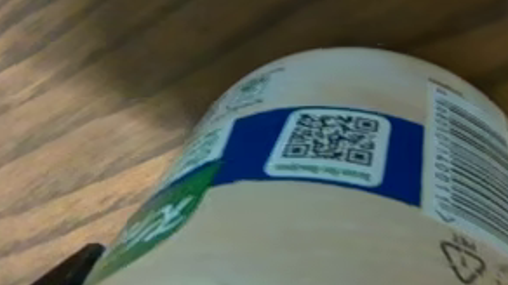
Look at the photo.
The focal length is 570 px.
Question: If the barcode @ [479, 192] got shoved toward the QR code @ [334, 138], would it move to the right from the camera's view?
Answer: no

Question: Want the QR code farther from the image centre? Push it from which side, left or right?
Answer: left

